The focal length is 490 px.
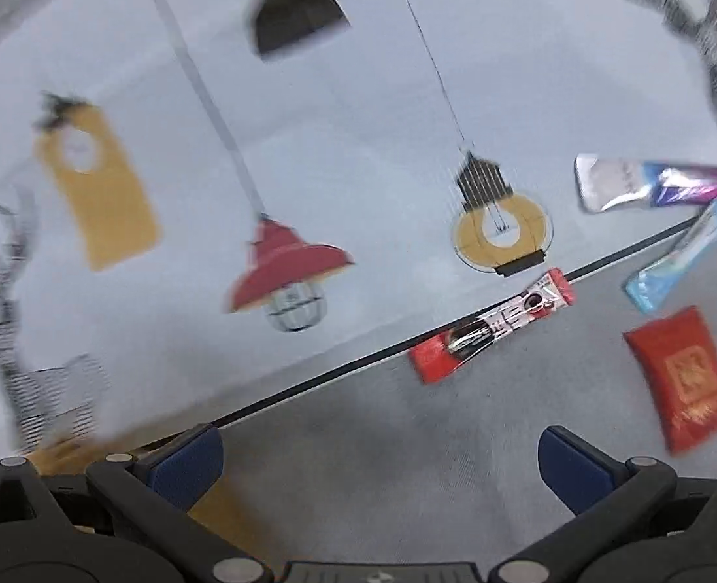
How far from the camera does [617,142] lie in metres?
0.287

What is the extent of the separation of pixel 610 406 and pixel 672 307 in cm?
7.6

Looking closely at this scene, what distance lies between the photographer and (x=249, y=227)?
0.996ft

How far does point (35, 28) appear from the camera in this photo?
9.14 inches

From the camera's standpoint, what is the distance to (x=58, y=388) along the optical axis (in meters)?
0.315

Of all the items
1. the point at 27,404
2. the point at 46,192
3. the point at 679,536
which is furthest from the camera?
the point at 27,404

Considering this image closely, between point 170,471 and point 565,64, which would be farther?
point 565,64

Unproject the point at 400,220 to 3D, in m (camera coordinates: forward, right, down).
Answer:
(0.298, 0.026, -0.044)

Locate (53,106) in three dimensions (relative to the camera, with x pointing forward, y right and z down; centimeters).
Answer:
(26.3, -20.5, -12.5)

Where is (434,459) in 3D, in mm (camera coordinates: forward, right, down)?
(253, 41, 92)

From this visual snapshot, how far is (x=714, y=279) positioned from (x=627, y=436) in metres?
0.121

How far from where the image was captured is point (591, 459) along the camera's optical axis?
10.2 cm

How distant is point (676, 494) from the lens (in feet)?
0.248

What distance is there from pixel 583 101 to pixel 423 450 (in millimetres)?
246

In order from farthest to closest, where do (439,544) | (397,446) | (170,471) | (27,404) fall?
(27,404)
(397,446)
(439,544)
(170,471)

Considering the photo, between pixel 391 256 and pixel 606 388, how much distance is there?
0.151 metres

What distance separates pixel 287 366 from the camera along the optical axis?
28.8 centimetres

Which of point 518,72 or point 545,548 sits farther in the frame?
point 518,72

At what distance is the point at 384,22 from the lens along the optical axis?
0.863 ft

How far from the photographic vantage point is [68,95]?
0.856 ft

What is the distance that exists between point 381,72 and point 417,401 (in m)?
0.197

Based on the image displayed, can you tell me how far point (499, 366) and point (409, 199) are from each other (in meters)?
0.115

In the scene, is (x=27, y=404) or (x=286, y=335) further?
(x=27, y=404)
